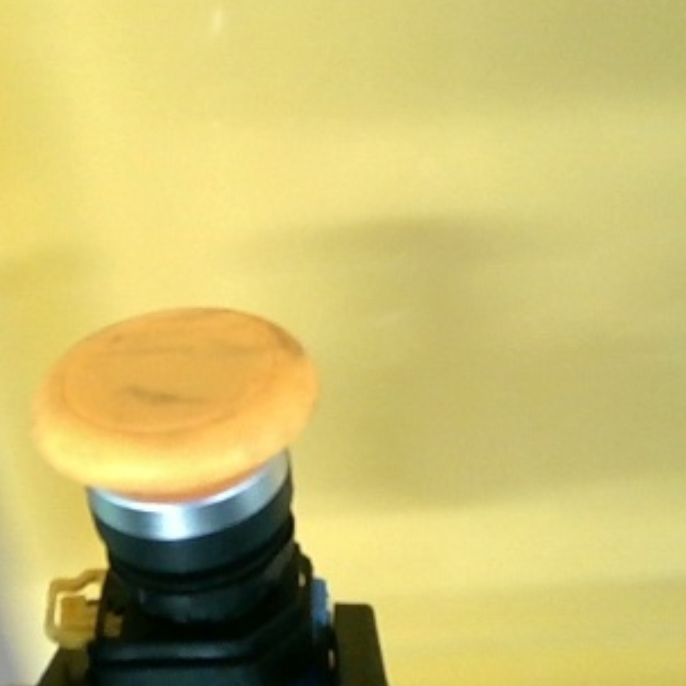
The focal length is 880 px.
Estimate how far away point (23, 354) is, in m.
0.20
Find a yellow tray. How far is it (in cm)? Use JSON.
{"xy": [585, 107], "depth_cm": 19.7}
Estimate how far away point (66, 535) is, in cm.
21.6
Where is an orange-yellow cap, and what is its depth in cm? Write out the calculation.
Location: (166, 406)
Opposite edges: (35, 404), (313, 404)
Size in the image = 313 − 35 = 278 px
Real size ≈ 3.9 cm
Depth = focal length × real size / size in the image = 880 × 3.9 / 278 = 12.3 cm
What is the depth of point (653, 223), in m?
0.21
